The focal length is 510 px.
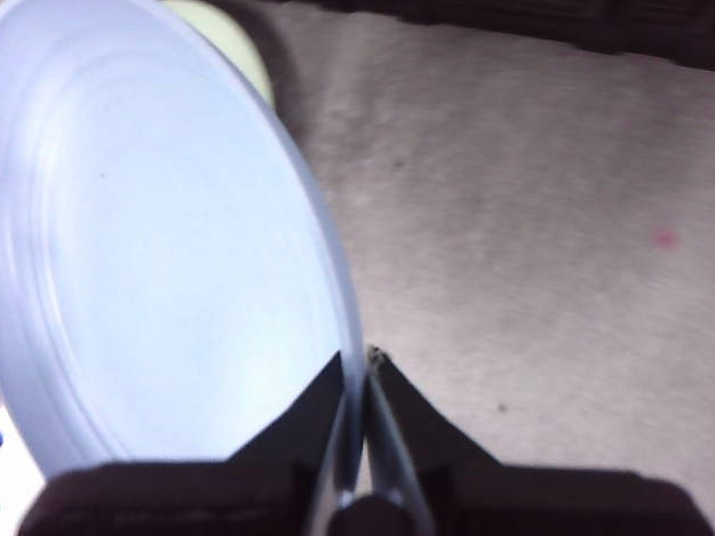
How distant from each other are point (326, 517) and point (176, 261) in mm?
122

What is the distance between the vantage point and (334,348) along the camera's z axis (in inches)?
5.69

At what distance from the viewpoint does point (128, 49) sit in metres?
0.162

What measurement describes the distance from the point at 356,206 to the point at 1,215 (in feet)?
0.660

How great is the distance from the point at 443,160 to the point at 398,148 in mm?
32

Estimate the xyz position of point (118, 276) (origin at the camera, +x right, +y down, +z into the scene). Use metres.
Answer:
(-0.094, 0.003, 0.205)

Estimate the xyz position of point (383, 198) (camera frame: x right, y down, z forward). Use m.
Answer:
(0.018, -0.047, 0.344)

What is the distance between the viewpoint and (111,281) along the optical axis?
0.208 m

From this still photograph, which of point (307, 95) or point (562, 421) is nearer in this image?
point (562, 421)

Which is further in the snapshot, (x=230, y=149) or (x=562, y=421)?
(x=562, y=421)

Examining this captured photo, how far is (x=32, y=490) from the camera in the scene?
1.650ft

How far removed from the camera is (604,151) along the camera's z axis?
0.289 meters

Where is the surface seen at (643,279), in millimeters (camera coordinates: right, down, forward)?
(158, 6, 284)

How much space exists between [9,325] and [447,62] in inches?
10.87

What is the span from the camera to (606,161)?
0.947 ft

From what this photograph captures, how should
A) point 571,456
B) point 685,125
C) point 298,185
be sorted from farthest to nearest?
1. point 571,456
2. point 685,125
3. point 298,185

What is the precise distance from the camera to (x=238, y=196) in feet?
0.515

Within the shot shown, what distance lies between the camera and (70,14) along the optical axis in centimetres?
16.5

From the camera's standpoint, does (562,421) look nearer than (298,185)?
No

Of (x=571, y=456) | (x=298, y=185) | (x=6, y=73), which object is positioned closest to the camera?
(x=298, y=185)

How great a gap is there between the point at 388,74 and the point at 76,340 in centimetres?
24.2

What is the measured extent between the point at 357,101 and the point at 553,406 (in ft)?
0.760

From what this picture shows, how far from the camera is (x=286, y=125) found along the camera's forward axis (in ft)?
1.225
